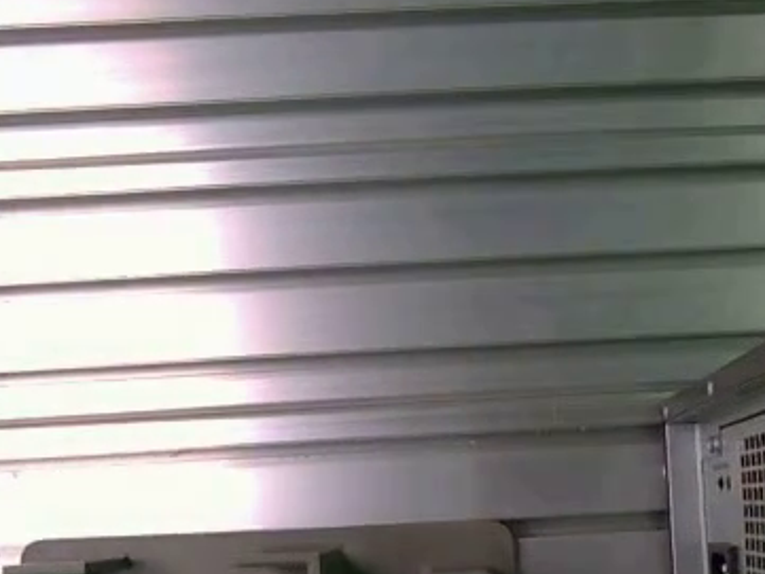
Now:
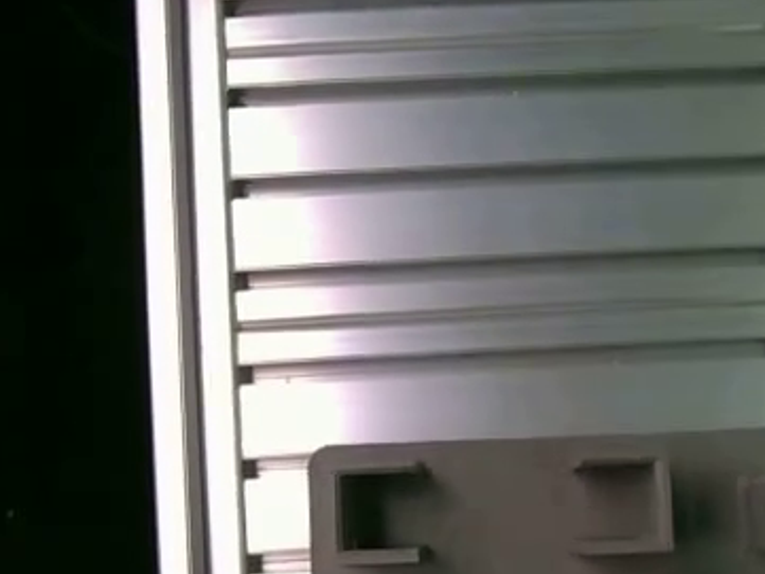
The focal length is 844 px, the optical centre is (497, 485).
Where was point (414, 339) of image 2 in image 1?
[124, 438]
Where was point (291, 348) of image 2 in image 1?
[11, 446]
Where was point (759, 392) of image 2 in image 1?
[448, 487]
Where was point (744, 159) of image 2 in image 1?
[439, 265]
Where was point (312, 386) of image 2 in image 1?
[35, 480]
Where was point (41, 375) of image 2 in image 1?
out of view
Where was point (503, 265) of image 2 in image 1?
[208, 368]
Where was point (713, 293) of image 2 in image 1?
[406, 392]
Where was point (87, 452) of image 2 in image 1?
hidden
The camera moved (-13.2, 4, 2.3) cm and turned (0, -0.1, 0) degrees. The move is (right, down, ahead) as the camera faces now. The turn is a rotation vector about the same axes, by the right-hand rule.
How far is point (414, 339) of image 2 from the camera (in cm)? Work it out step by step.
In image 1: (124, 438)
Lens distortion: small
Without the rotation = (124, 438) rotated by (0, 0.1, 0) degrees = (126, 438)
Parallax in x = 126 - 414 = -288 px
Pixels from centre = 126 - 497 = -371 px
Depth = (focal length * move right - pixels from centre * move ahead) / parallax = (844 * (-13.2) - (-371) * 2.3) / (-288) = (-11140.8 - (-853.3)) / (-288) = -10287.5 / (-288) = 35.7 cm
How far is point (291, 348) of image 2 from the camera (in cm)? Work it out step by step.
In image 1: (11, 446)
Lens distortion: small
Without the rotation = (11, 446) rotated by (0, 0.1, 0) degrees = (13, 446)
Parallax in x = 13 - 291 = -278 px
Pixels from centre = 13 - 497 = -484 px
Depth = (focal length * move right - pixels from centre * move ahead) / parallax = (844 * (-13.2) - (-484) * 2.3) / (-278) = (-11140.8 - (-1113.2)) / (-278) = -10027.6 / (-278) = 36.1 cm
